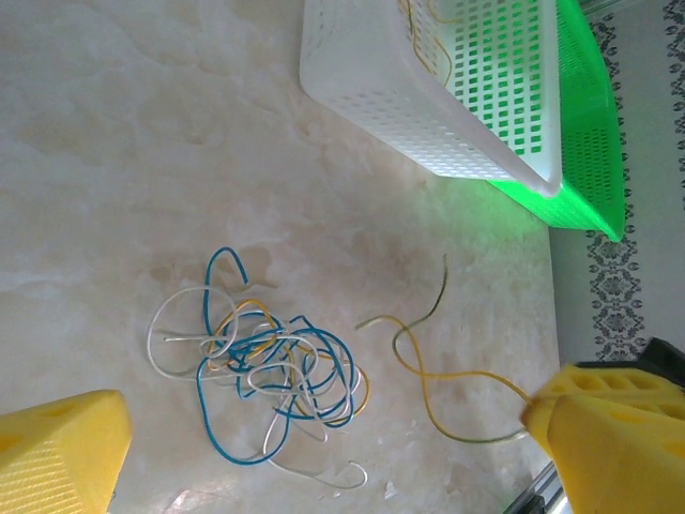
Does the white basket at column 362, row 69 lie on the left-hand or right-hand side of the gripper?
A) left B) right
B)

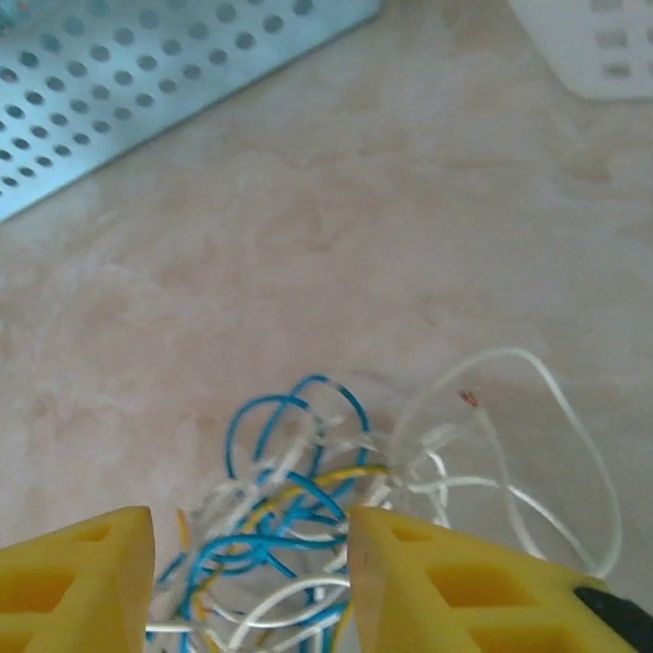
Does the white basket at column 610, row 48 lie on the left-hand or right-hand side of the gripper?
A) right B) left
A)

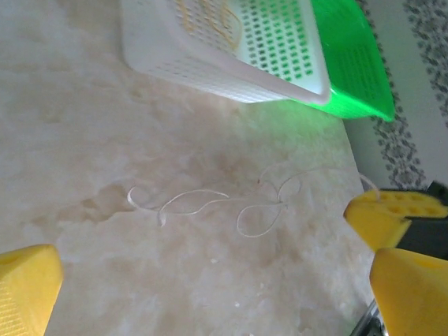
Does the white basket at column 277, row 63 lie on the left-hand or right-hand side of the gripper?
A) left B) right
B)

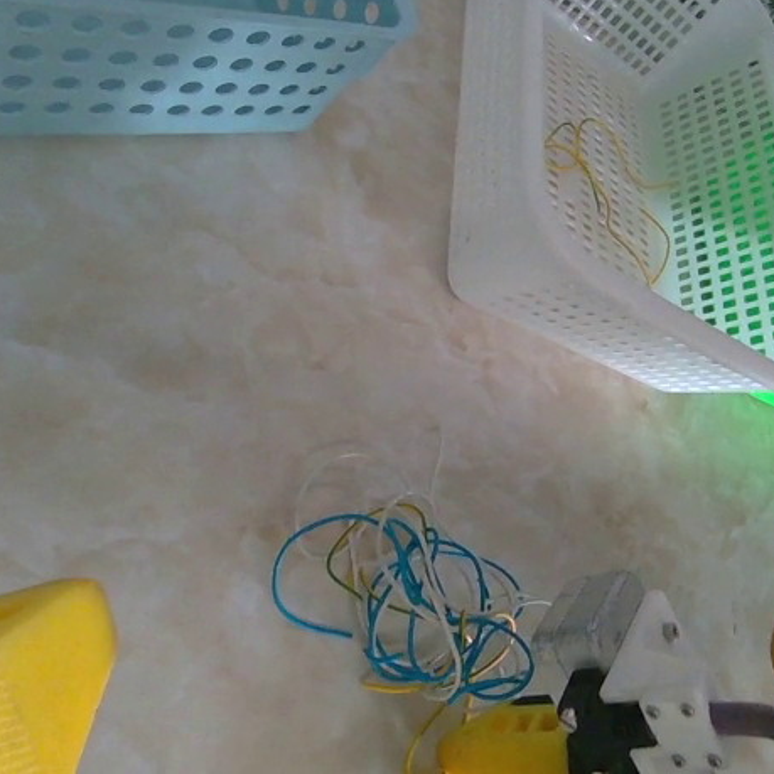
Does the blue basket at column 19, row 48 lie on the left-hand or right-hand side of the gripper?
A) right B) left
B)

